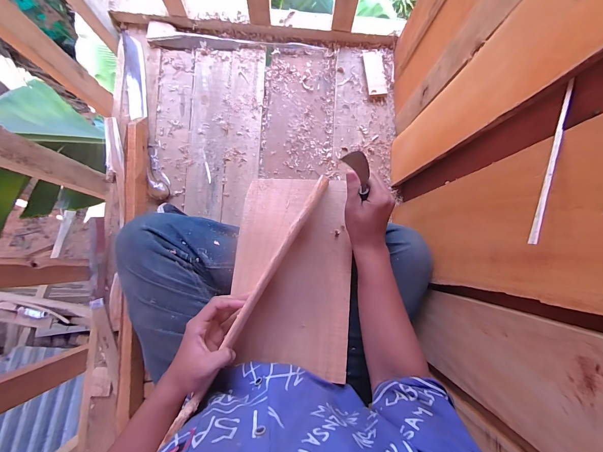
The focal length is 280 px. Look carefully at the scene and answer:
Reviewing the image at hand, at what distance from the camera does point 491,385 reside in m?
0.356

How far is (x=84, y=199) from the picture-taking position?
1.140 meters

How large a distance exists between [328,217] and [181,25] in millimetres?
625

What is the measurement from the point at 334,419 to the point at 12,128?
120.3cm

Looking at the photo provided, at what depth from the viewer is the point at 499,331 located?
34.5 cm

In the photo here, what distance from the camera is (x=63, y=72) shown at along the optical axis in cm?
56.6

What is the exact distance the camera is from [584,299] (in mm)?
243

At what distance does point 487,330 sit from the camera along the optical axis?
0.363m

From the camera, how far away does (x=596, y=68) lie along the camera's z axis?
254mm

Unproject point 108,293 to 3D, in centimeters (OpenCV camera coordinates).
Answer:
(-44.4, 15.5, 65.3)

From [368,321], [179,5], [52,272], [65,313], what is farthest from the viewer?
[65,313]

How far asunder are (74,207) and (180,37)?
81.8 cm

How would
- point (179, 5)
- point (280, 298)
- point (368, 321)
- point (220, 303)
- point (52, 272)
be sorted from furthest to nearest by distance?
point (179, 5) > point (52, 272) > point (280, 298) > point (368, 321) > point (220, 303)

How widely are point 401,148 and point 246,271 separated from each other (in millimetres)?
446

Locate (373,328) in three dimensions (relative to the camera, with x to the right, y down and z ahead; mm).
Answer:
(109, 154, 428)

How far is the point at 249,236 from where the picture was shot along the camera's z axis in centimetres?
51.3

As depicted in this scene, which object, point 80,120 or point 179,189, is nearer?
point 179,189

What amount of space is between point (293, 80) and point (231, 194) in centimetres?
33.7

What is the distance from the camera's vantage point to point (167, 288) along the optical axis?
0.455 meters

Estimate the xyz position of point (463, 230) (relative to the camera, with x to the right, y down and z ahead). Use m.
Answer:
(0.240, 0.007, 0.420)

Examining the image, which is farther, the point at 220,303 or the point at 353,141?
the point at 353,141

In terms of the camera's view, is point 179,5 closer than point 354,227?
No

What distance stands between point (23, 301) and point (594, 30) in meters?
2.158
